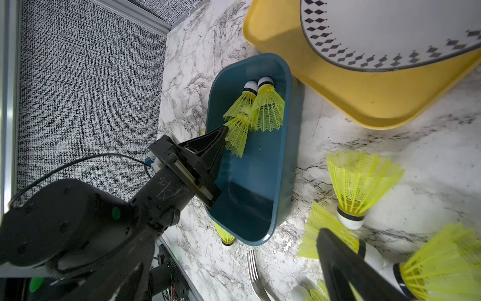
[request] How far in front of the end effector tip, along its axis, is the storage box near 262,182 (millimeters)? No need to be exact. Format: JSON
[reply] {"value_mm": 176}
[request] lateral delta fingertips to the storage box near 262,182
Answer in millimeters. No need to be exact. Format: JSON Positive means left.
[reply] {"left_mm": -48}
